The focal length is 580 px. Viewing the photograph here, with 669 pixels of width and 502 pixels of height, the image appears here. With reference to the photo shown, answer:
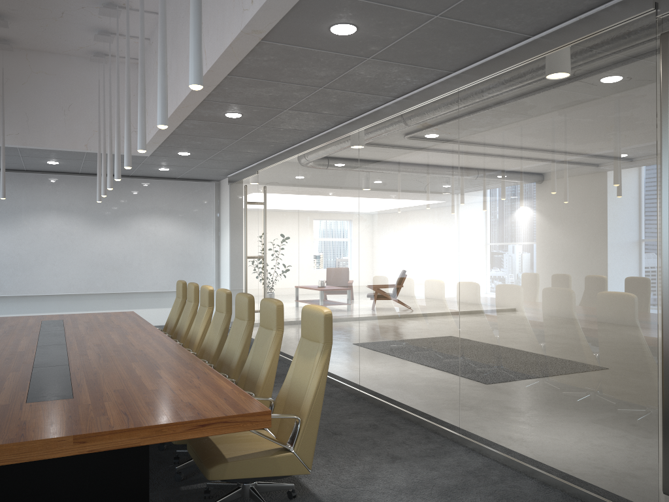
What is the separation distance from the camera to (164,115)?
3785mm

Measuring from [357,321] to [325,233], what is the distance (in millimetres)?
1470

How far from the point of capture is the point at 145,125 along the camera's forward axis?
470 centimetres

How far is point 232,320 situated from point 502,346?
8377 mm

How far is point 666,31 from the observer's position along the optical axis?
3.66 meters

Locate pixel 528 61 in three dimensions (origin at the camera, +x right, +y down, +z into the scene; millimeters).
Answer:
(1567, -1530, 4672)

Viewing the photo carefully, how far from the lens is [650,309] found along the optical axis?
3.72 metres

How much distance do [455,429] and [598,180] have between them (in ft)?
8.96

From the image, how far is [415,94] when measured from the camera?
608cm

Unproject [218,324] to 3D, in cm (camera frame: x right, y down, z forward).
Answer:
(-128, 81, 640)

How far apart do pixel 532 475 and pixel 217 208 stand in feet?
33.9

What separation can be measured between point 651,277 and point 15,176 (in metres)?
11.6

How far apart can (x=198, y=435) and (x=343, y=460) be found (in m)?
2.20

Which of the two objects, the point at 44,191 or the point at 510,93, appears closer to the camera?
the point at 510,93

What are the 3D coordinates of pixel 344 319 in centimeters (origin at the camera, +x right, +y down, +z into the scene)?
(13, 91, 764)

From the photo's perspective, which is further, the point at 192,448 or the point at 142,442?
the point at 192,448

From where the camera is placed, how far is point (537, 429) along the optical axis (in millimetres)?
4589

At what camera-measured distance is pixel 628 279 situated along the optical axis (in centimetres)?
386

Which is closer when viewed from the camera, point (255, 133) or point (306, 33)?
point (306, 33)

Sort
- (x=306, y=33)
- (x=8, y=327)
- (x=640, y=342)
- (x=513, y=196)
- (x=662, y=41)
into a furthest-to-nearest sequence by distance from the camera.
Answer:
(x=8, y=327), (x=513, y=196), (x=306, y=33), (x=640, y=342), (x=662, y=41)

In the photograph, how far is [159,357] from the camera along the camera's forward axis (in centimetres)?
504

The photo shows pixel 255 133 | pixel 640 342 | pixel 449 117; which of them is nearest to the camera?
pixel 640 342

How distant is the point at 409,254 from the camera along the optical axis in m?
6.23
